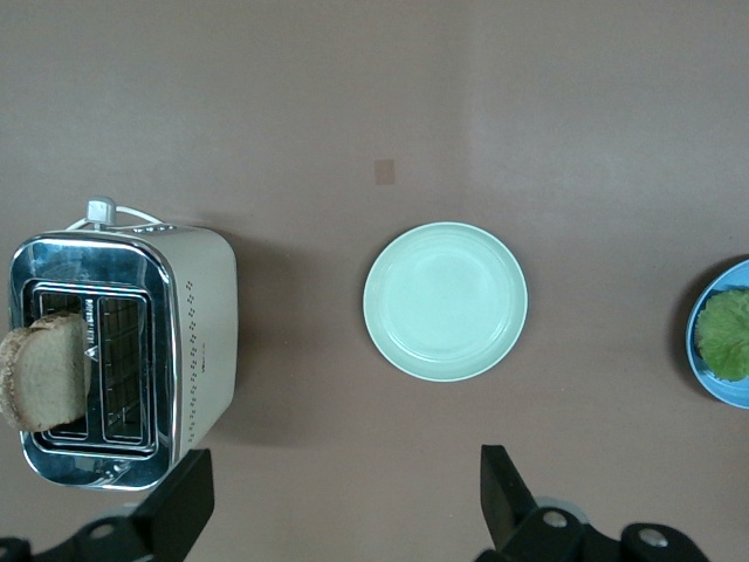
### For a two-finger grasp, how wide is the mint-green plate? Measure in mm.
201 mm

### Which is nearer in depth, the toaster or the mint-green plate?
The toaster

